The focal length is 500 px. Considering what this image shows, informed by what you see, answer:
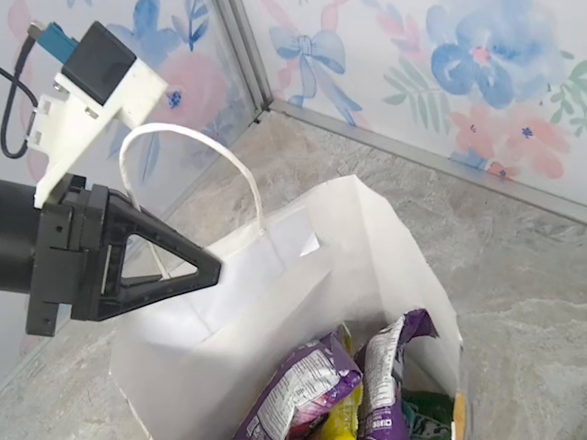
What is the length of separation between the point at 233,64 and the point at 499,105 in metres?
0.43

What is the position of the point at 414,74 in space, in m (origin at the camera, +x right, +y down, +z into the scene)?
(0.151, -0.167, 0.642)

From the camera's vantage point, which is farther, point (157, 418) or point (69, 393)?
point (69, 393)

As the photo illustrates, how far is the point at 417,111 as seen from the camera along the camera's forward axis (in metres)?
0.68

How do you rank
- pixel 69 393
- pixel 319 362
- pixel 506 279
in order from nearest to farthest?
pixel 319 362, pixel 506 279, pixel 69 393

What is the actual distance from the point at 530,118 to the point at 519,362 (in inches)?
10.15

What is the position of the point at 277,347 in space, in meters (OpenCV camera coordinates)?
(-0.013, 0.094, 0.376)

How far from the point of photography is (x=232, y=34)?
0.80m

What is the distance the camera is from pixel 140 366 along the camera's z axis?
12.15 inches

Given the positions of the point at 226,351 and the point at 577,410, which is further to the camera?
the point at 577,410

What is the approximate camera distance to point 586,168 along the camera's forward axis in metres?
0.56

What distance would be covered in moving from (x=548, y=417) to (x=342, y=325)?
215 millimetres

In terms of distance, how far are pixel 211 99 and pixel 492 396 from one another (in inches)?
23.44

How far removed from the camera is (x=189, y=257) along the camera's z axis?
0.30 m

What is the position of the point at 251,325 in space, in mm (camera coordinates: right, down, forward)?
(-31, 73, 351)

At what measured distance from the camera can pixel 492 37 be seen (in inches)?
21.27

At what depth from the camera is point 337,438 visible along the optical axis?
30.3 cm

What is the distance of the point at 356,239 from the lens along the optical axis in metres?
0.35

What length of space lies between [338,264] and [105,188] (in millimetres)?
169

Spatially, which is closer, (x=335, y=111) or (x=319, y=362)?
(x=319, y=362)

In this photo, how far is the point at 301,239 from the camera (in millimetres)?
344

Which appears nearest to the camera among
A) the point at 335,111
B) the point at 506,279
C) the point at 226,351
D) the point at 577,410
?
the point at 226,351

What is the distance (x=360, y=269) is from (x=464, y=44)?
0.32m
